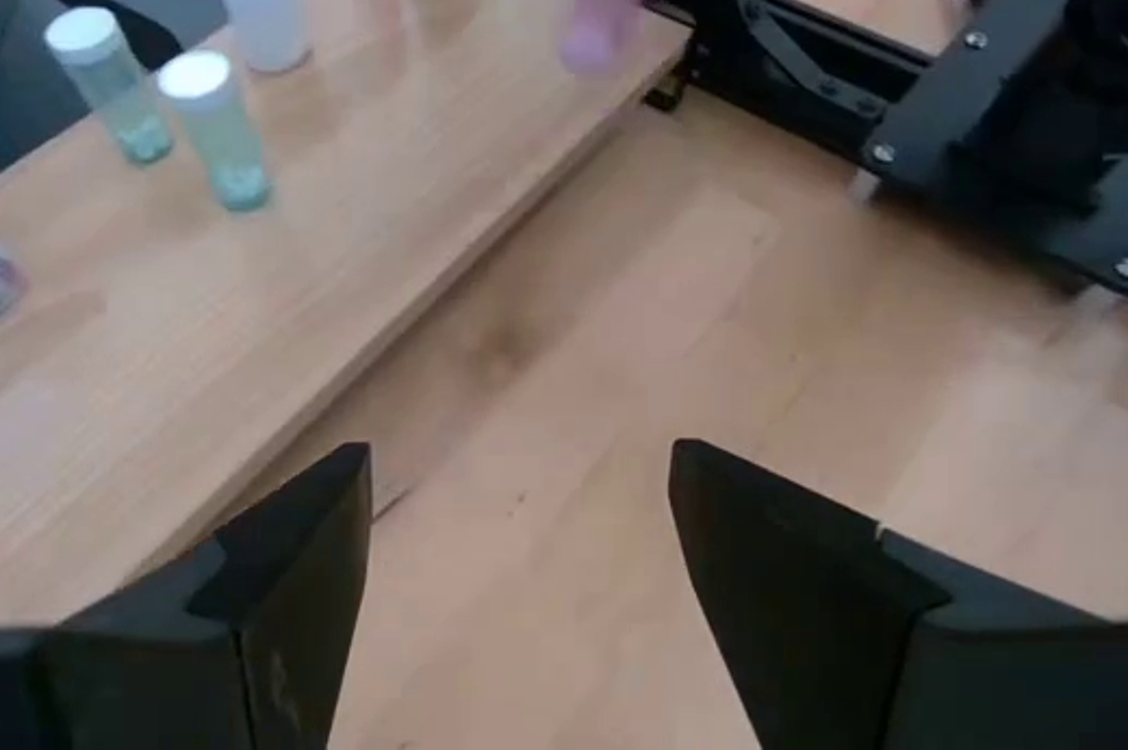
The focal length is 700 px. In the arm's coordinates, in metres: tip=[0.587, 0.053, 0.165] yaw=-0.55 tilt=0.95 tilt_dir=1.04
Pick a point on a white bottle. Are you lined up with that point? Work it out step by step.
White bottle: at (276, 37)
Where the gripper would land if it went straight down: (521, 667)
Gap right in the picture: about -0.109 m
Gap up in the picture: about 0.265 m
Picture right, in the arm's axes = (cos(yaw), sin(yaw)) = (cos(-0.55), sin(-0.55)) = (0.853, -0.523)
Picture up, in the arm's axes = (-sin(yaw), cos(yaw)) = (0.523, 0.853)
Move = gap right * picture right + gap up * picture up = -0.109 * (0.853, -0.523) + 0.265 * (0.523, 0.853) = (0.046, 0.283) m
New position = tip + move = (0.587, 0.053) + (0.046, 0.283) = (0.633, 0.336) m
Distance to move = sqrt(0.046^2 + 0.283^2) = 0.287 m
Lined up (within 0.02 m)? 0.287 >= 0.02, so no
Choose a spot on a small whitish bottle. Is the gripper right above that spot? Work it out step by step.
Small whitish bottle: at (198, 85)
Where the gripper would land if it went straight down: (521, 667)
Gap right in the picture: about -0.112 m
Gap up in the picture: about 0.173 m
Picture right, in the arm's axes = (cos(yaw), sin(yaw)) = (cos(-0.55), sin(-0.55)) = (0.853, -0.523)
Picture up, in the arm's axes = (-sin(yaw), cos(yaw)) = (0.523, 0.853)
Move = gap right * picture right + gap up * picture up = -0.112 * (0.853, -0.523) + 0.173 * (0.523, 0.853) = (-0.005, 0.206) m
New position = tip + move = (0.587, 0.053) + (-0.005, 0.206) = (0.582, 0.259) m
Distance to move = sqrt((-0.005)^2 + 0.206^2) = 0.206 m
Lined up (within 0.02 m)? 0.206 >= 0.02, so no
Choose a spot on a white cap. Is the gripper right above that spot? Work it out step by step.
White cap: at (83, 33)
Where the gripper would land if it went straight down: (521, 667)
Gap right in the picture: about -0.165 m
Gap up in the picture: about 0.208 m
Picture right, in the arm's axes = (cos(yaw), sin(yaw)) = (cos(-0.55), sin(-0.55)) = (0.853, -0.523)
Picture up, in the arm's axes = (-sin(yaw), cos(yaw)) = (0.523, 0.853)
Move = gap right * picture right + gap up * picture up = -0.165 * (0.853, -0.523) + 0.208 * (0.523, 0.853) = (-0.032, 0.264) m
New position = tip + move = (0.587, 0.053) + (-0.032, 0.264) = (0.555, 0.317) m
Distance to move = sqrt((-0.032)^2 + 0.264^2) = 0.266 m
Lined up (within 0.02 m)? 0.266 >= 0.02, so no
